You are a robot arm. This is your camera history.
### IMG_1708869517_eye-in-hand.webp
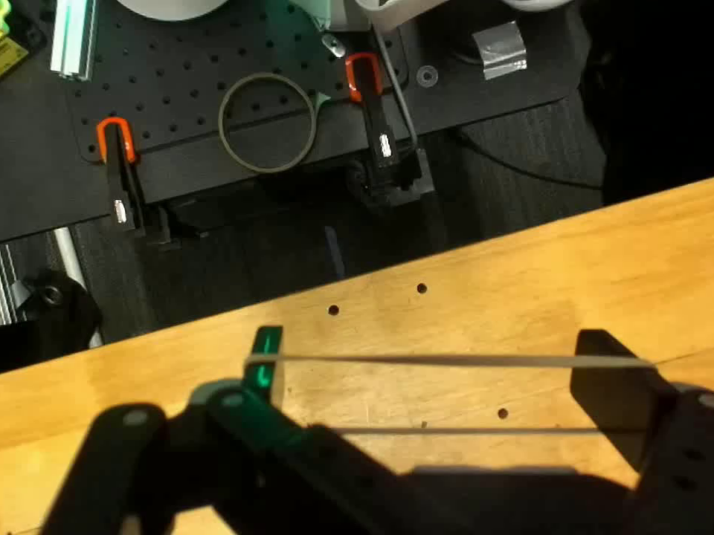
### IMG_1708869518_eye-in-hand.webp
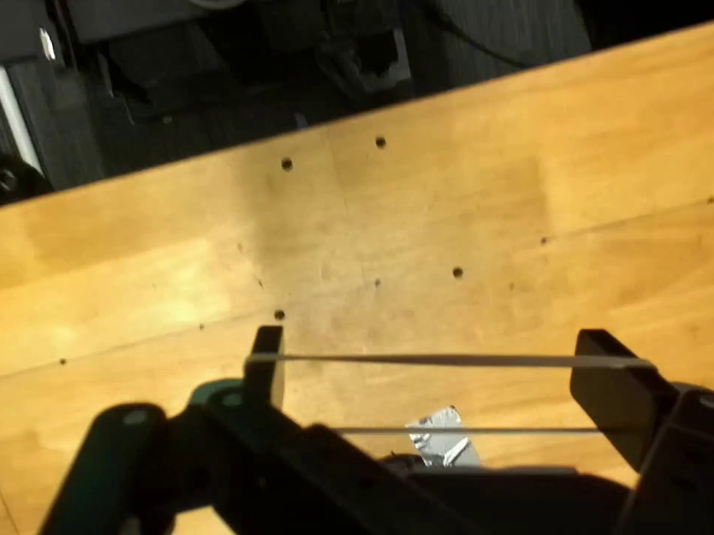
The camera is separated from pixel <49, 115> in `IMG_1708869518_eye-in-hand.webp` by 124.2 cm.
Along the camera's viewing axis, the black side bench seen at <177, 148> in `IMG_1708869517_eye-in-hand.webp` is 47.4 cm out.
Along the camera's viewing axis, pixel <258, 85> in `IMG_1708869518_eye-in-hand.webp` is 125.3 cm out.
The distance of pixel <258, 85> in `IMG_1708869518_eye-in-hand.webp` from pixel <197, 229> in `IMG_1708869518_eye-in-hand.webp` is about 89.6 cm.
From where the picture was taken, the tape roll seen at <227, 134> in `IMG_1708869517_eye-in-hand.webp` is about 47.1 cm away.
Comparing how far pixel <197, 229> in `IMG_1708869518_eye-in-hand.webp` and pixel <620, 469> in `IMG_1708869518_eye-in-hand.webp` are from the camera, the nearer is pixel <197, 229> in `IMG_1708869518_eye-in-hand.webp`.
